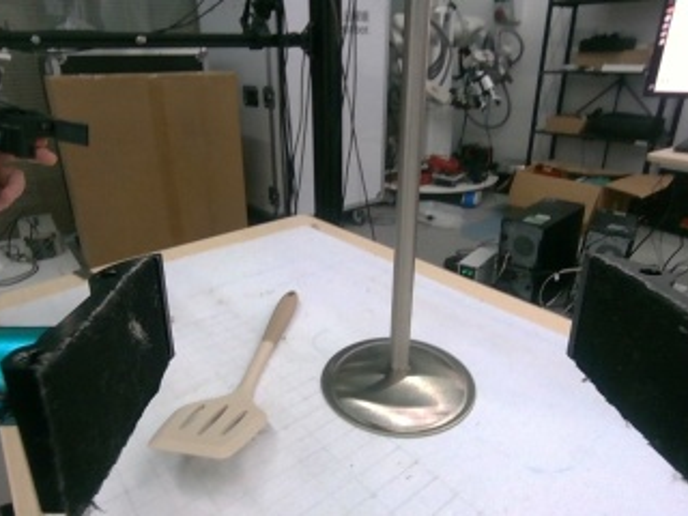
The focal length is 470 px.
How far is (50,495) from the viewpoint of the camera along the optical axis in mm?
60

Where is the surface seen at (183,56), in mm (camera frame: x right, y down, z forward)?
(-764, -957, 2179)

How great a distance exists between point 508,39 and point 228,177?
2647 millimetres

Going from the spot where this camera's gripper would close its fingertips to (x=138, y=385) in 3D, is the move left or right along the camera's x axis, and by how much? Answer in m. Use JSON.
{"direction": "left", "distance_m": 0.040}

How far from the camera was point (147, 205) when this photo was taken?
2.05 meters

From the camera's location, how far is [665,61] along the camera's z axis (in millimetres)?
1754

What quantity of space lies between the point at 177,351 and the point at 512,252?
167.0 cm

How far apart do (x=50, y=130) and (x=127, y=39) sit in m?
0.98

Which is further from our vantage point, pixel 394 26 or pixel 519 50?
pixel 519 50

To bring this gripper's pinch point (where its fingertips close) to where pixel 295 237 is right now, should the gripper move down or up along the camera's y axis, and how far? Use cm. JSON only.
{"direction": "up", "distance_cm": 4.3}

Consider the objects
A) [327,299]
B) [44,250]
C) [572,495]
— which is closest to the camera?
[572,495]

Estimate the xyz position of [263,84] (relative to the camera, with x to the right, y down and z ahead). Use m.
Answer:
(-0.414, -0.882, 2.359)

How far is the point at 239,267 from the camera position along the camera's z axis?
71.4 centimetres

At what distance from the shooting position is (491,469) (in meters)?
0.36

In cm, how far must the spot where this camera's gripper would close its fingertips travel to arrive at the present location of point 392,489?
28.6

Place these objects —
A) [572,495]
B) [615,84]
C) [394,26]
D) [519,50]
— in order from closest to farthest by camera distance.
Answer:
[572,495], [394,26], [615,84], [519,50]

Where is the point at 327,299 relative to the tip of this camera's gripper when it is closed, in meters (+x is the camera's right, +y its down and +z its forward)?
(-0.025, 0.049, 0.507)

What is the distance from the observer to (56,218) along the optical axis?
2.49m

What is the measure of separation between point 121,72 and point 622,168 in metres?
3.31

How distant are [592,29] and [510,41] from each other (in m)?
0.55

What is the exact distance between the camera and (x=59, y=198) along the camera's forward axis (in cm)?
248.8

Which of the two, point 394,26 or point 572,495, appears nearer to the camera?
point 572,495

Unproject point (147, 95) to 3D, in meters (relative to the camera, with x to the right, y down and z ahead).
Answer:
(-0.830, -0.684, 1.921)

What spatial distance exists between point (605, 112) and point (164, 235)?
3073mm

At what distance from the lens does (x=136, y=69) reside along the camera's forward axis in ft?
6.76

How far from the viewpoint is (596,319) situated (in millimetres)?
91
